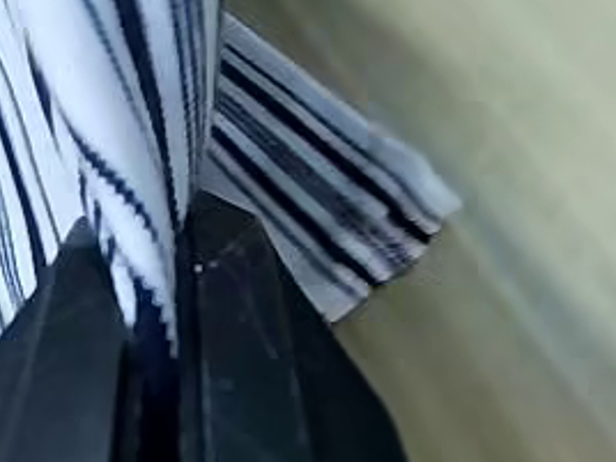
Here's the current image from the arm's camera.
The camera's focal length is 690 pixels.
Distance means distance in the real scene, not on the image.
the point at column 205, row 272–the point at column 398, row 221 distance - 9.6 cm
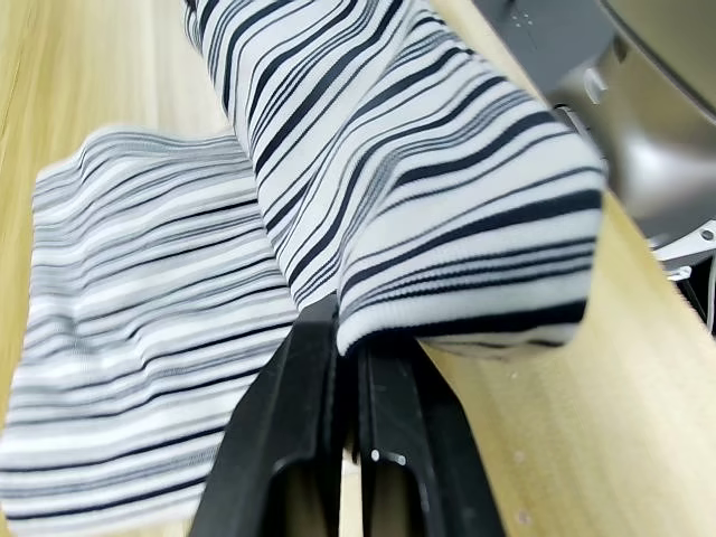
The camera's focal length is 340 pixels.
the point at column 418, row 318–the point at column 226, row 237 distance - 15.4 cm
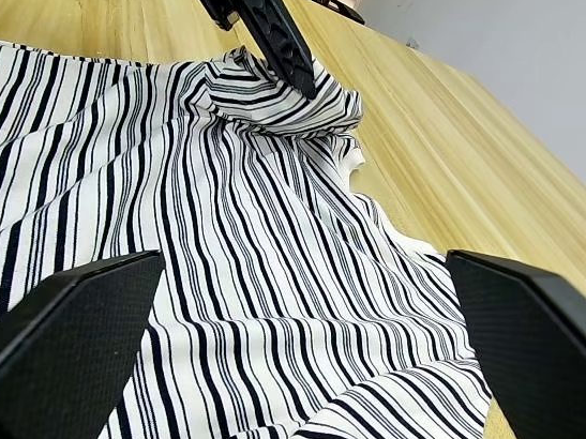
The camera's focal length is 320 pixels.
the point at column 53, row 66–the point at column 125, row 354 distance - 27.0 cm
